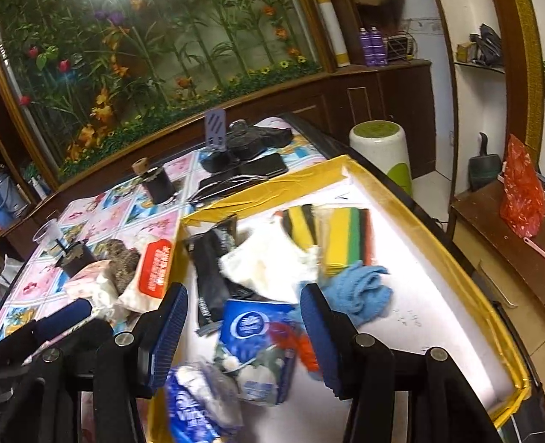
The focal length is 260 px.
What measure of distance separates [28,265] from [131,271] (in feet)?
1.58

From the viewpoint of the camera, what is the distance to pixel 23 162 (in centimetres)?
113.0

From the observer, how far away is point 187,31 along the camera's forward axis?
1078 millimetres

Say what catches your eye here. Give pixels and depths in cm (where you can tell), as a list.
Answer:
- gold-edged tray [473, 288]
- blue cloth [357, 291]: 16.7 cm

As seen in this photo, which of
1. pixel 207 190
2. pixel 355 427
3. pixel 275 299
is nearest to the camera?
pixel 355 427

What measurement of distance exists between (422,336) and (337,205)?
0.19 metres

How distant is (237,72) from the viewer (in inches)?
50.03

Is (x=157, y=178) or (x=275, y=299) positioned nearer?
(x=275, y=299)

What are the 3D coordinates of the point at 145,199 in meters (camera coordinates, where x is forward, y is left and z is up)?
(0.541, 0.284, 0.051)

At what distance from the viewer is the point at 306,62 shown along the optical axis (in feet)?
4.09

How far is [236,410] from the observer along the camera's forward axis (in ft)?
0.45

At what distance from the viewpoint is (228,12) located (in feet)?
3.50

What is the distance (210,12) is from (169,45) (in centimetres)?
29.0

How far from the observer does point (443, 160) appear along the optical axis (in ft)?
4.74

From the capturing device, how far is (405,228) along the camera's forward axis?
22.3 centimetres

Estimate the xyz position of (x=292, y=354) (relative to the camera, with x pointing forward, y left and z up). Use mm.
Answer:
(169, -16, -94)

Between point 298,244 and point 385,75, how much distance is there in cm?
133.1

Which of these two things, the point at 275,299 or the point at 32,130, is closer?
the point at 275,299
